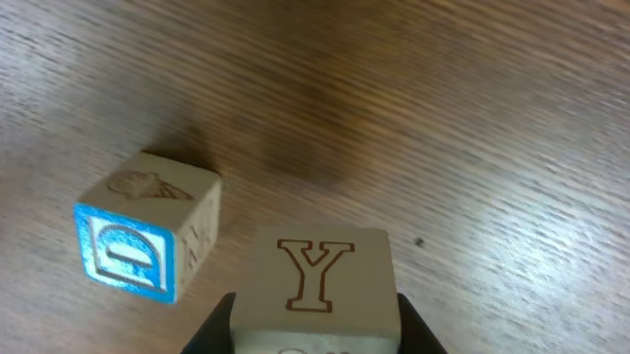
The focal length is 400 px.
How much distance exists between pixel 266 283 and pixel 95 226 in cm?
5.5

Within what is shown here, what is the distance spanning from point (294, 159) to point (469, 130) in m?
0.05

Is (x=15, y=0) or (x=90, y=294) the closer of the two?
(x=15, y=0)

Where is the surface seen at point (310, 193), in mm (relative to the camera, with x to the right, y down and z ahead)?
(-1, 5, 124)

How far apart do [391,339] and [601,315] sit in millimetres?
95

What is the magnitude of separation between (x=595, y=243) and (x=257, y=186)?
101mm

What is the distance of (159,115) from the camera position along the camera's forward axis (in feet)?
0.40

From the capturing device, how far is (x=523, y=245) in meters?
0.12

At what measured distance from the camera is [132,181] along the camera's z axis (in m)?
0.12

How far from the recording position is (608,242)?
113 mm

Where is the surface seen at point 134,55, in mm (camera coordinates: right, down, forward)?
(-52, -35, 113)

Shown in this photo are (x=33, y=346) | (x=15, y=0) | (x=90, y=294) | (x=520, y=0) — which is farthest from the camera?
(x=33, y=346)

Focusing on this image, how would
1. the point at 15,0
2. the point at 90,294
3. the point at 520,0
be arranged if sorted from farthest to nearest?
the point at 90,294
the point at 15,0
the point at 520,0

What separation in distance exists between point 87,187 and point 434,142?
0.398ft

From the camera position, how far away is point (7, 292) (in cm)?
18.9

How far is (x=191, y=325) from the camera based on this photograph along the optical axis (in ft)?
0.56

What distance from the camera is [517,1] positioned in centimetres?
8.8

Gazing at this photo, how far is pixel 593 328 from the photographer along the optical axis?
0.422 feet

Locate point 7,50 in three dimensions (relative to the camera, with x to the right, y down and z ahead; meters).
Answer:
(-0.096, -0.039, 0.121)

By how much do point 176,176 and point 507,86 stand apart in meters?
0.10

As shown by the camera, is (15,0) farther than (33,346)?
No

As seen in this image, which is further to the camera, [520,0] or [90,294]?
[90,294]

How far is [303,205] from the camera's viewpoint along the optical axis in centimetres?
12.7
